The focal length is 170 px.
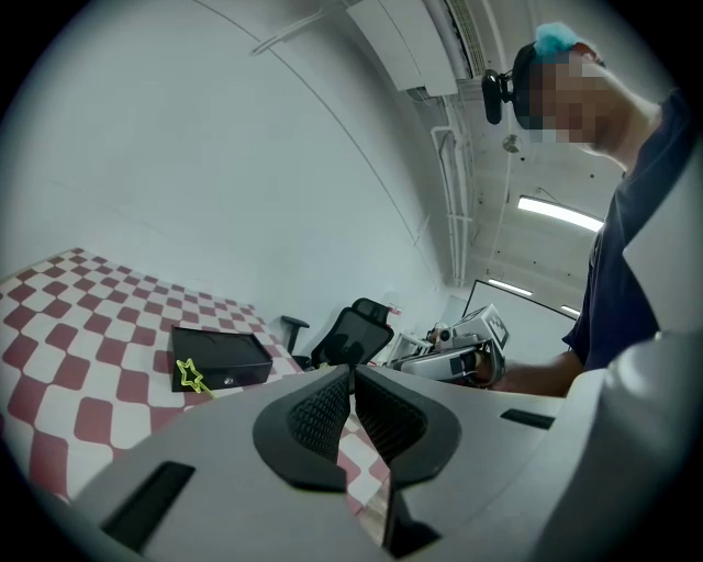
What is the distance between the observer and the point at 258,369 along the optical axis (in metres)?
0.36

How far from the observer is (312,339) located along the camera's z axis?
4.524 ft

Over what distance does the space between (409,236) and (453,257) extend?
181.0 cm

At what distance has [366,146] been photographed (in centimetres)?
114.3

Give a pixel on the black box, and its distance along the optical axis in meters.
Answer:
(221, 357), 0.307 meters

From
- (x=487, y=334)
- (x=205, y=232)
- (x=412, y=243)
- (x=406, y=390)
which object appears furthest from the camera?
(x=412, y=243)

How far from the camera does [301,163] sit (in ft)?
2.81

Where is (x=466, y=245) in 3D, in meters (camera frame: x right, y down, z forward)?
(2.075, -0.660, 2.597)

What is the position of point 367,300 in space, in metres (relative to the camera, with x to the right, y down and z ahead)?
(0.142, 0.158, 1.410)

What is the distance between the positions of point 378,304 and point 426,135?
7.818 ft

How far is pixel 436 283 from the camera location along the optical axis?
147.98 inches

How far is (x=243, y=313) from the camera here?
740 mm

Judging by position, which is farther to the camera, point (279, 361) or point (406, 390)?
point (279, 361)

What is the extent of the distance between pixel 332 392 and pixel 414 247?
2.45m

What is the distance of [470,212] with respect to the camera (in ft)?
6.69

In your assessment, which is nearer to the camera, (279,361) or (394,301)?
(279,361)

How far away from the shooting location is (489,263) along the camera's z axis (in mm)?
3816

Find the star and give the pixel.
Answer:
(191, 377)

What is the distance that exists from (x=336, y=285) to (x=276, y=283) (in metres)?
0.53
